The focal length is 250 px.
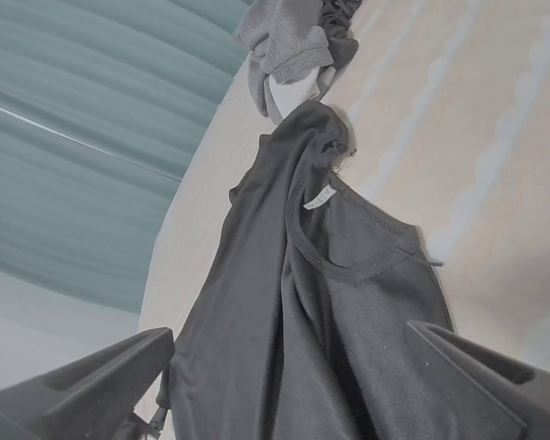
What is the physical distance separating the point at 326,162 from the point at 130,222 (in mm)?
1898

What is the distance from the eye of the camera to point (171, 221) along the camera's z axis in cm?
117.1

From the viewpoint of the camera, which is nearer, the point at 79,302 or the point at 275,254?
the point at 275,254

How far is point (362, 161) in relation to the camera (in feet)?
0.676

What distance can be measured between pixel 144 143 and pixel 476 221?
67.25 inches

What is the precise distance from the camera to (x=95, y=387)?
1.99 inches

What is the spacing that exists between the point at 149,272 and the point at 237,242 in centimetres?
118.7

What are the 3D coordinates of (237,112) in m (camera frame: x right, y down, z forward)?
(-0.112, -0.317, 0.704)

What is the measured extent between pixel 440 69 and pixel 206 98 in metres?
1.488

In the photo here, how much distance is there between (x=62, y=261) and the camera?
5.843ft

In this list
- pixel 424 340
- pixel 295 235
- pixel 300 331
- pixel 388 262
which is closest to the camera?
pixel 424 340

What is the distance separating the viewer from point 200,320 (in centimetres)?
39.1

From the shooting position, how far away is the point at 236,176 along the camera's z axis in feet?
1.596

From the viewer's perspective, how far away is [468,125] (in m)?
0.129

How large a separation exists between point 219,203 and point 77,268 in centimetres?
213.9

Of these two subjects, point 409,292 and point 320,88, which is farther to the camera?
point 320,88

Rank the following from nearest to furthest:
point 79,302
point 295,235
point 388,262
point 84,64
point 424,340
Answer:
point 424,340, point 388,262, point 295,235, point 84,64, point 79,302

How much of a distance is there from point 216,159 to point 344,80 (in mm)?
526

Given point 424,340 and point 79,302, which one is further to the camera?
point 79,302

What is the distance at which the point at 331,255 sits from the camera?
202mm

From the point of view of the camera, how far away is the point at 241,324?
28.3 centimetres

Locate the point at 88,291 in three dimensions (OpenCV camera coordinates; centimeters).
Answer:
(-175.8, 69.4, 203.5)

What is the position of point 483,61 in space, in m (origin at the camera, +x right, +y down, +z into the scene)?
(0.145, -0.109, 0.123)
